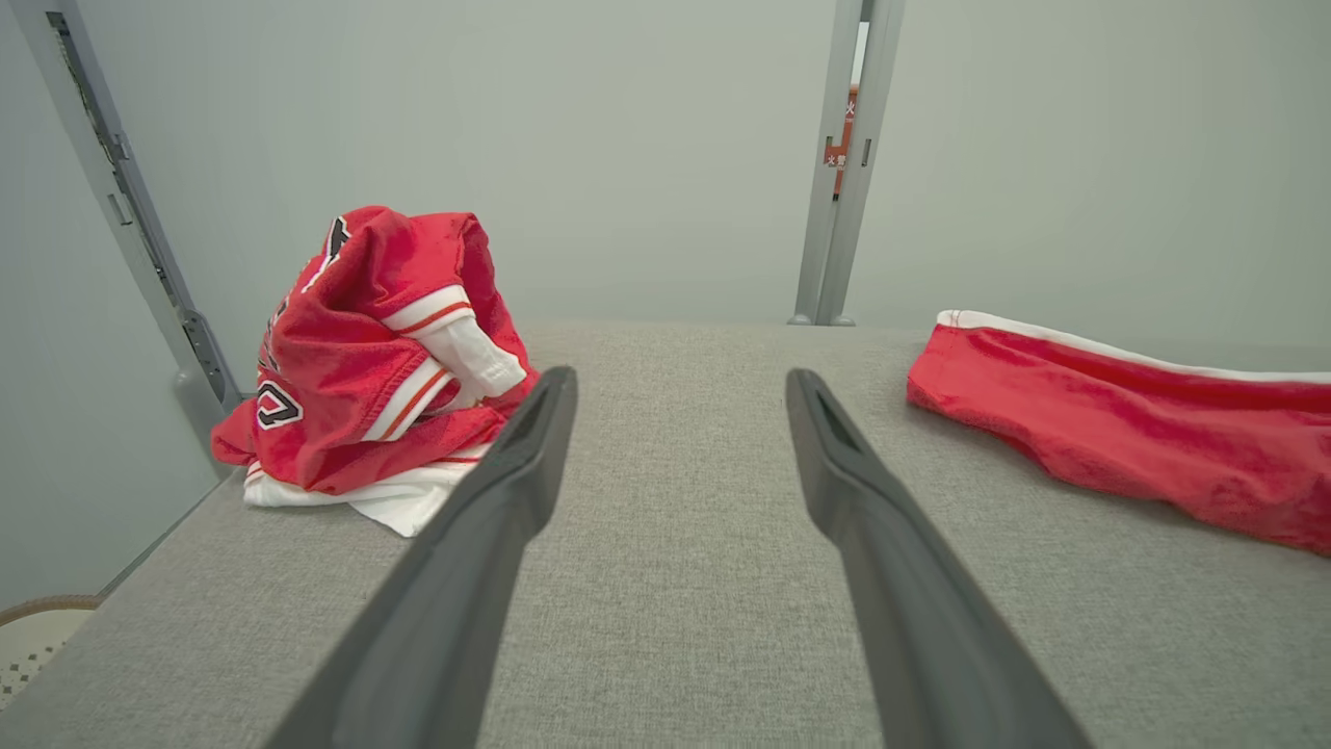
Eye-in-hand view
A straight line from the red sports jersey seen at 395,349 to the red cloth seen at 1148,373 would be 46 cm long.
